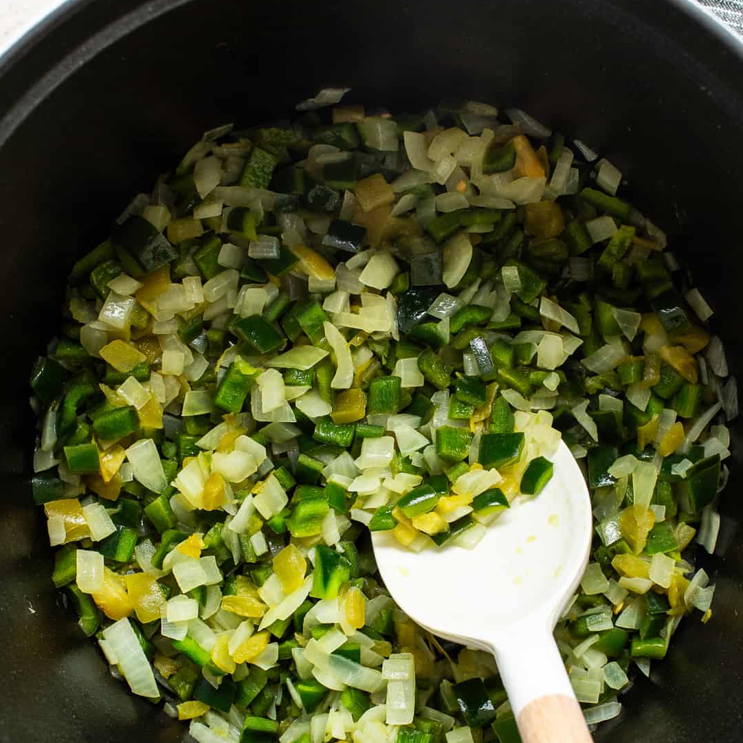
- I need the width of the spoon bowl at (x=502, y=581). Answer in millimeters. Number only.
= 59
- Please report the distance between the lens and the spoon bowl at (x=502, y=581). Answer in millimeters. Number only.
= 390
